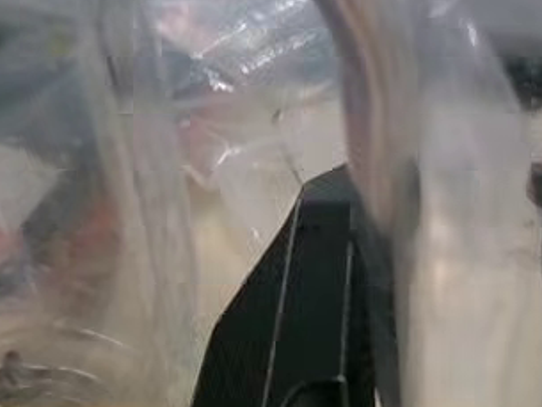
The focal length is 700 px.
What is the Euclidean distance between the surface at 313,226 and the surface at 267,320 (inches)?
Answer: 0.5 in
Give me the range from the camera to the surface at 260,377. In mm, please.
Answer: 63 mm
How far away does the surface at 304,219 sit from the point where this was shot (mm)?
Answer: 76 mm
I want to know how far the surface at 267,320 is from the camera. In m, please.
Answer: 0.067 m
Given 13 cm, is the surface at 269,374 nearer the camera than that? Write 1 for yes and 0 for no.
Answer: 1
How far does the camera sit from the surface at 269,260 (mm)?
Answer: 73 mm
